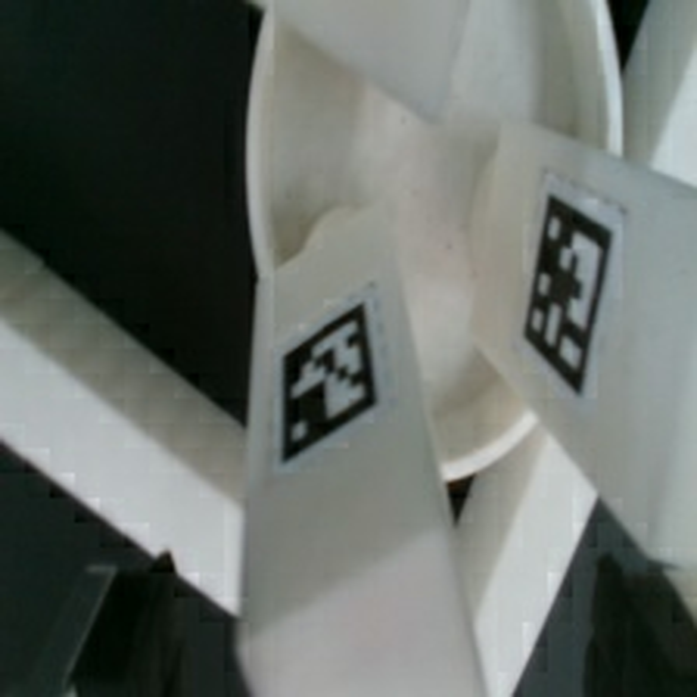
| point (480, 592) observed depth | 15.9 centimetres |
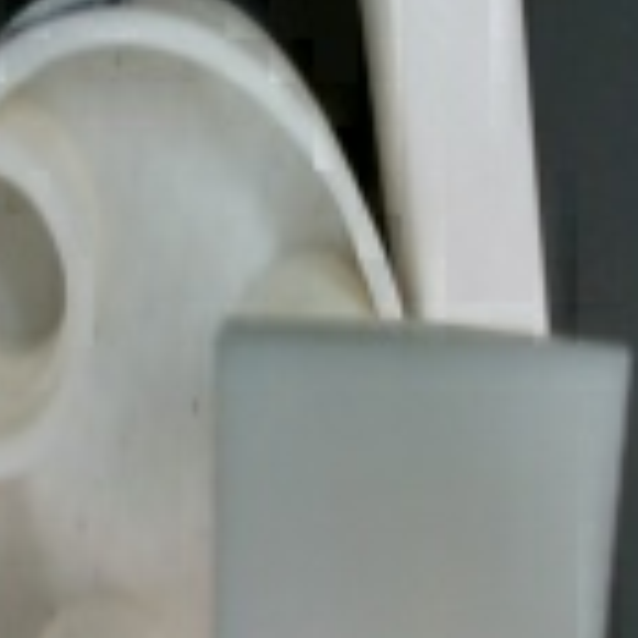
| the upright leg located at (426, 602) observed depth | 7.6 centimetres |
